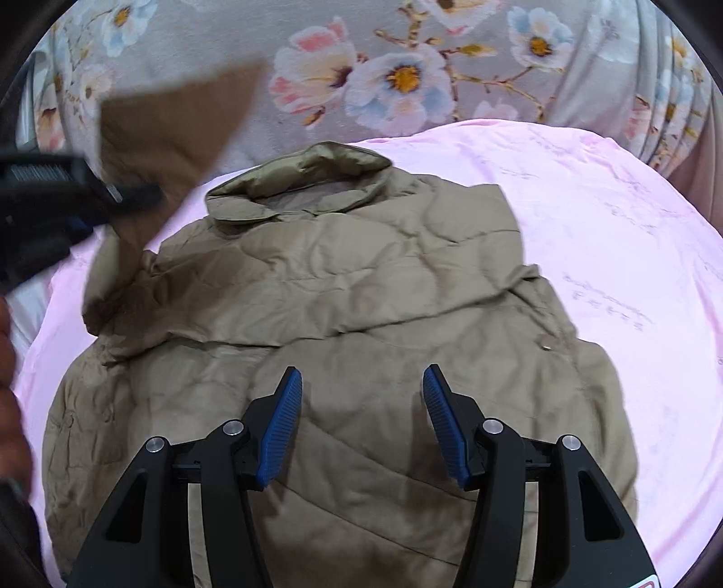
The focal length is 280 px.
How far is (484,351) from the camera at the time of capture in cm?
14.5

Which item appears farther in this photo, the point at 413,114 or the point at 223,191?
the point at 413,114

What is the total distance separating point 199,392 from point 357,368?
0.308 ft

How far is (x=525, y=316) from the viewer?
15.6 centimetres

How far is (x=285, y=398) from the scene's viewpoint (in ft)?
0.322

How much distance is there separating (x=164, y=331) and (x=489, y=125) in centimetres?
64.4

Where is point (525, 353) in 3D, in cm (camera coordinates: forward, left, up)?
(13.8, -9.2, -2.9)

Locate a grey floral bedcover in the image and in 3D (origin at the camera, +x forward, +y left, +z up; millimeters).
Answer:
(407, 77), at (401, -84, 430)

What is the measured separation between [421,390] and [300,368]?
0.209ft

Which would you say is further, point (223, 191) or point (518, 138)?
point (518, 138)

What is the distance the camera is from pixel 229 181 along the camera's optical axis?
13.41 inches

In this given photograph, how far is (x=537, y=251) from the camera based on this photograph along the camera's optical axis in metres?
0.234

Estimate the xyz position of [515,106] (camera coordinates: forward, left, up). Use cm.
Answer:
(42.4, -32.6, 42.2)

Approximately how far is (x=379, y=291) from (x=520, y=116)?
0.585 metres

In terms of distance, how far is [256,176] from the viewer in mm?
335

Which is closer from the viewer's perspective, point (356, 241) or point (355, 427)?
point (355, 427)

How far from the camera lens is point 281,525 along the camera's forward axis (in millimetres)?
89

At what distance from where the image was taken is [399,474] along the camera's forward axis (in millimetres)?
106

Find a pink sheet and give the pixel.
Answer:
(610, 253)
